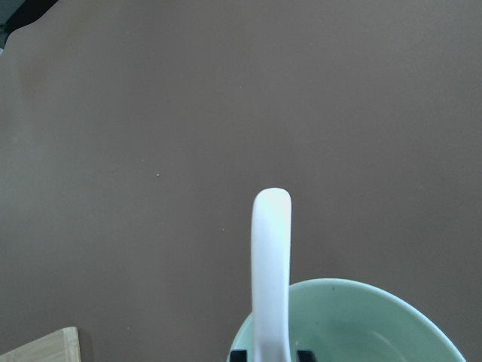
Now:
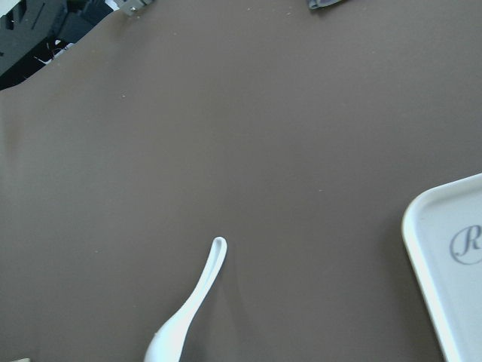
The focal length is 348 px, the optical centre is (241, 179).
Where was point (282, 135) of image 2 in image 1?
out of view
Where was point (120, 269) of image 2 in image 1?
[194, 189]
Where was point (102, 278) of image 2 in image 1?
[169, 206]
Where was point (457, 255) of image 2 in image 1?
out of view
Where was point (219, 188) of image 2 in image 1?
[330, 57]
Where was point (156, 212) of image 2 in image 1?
[237, 109]
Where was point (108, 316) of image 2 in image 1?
[183, 251]
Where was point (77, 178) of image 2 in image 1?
[121, 97]
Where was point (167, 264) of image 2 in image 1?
[264, 168]
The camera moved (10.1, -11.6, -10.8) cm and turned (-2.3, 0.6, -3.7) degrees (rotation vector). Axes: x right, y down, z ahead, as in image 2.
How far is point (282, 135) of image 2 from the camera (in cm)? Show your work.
In image 1: out of view, so can't triangulate
Depth ≈ 36.8 cm
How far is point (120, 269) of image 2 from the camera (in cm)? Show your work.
In image 1: (194, 189)
Lens distortion: small
With the camera's turn undone = (194, 189) rotated by (2.3, -0.6, 3.7) degrees = (190, 172)
Disparity in y = 172 - 269 = -97 px
Pixels from centre = 172 - 179 = -7 px
Depth = (focal length * move down - pixels from centre * move ahead) / disparity = (348 * (-11.6) - (-7) * (-10.8)) / (-97) = (-4036.8 - 75.6) / (-97) = -4112.4 / (-97) = 42.4 cm
